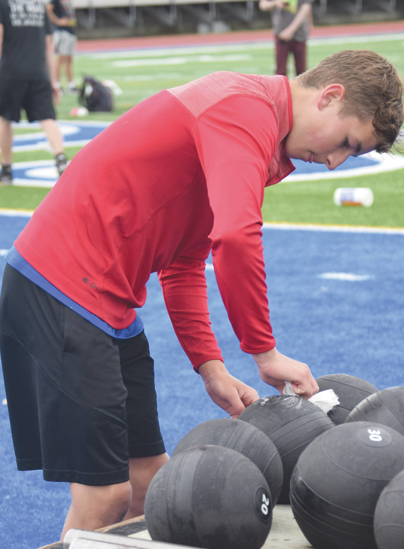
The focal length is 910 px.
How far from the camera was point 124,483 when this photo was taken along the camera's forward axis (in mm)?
3092

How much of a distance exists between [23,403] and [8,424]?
193 cm

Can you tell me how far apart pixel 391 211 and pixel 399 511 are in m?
7.65

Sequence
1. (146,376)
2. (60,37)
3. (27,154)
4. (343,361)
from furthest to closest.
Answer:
(60,37), (27,154), (343,361), (146,376)

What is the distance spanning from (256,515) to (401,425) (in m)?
0.65

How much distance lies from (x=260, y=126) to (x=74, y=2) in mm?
43866

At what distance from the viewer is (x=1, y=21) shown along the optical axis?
11.0m

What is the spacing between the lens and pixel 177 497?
2.59 meters

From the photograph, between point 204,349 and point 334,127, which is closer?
point 334,127

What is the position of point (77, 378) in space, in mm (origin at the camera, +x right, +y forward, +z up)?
(-415, 3001, -344)

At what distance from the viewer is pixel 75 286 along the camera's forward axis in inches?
118

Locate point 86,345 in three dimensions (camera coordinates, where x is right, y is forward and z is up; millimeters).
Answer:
(-384, 2999, -235)

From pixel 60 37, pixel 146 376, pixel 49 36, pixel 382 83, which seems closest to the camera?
pixel 382 83

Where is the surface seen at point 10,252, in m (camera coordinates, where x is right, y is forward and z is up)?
(-0.67, 3.19, 0.08)

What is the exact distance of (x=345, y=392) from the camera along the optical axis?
343 centimetres

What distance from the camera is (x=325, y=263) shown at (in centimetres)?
807

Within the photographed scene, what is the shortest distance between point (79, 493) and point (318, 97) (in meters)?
1.53

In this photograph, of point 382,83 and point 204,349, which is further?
point 204,349

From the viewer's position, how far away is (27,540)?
3.79 m

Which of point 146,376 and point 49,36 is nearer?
point 146,376

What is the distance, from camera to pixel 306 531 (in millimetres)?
2696

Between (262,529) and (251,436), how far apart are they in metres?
0.36

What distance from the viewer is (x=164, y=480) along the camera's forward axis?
2660mm
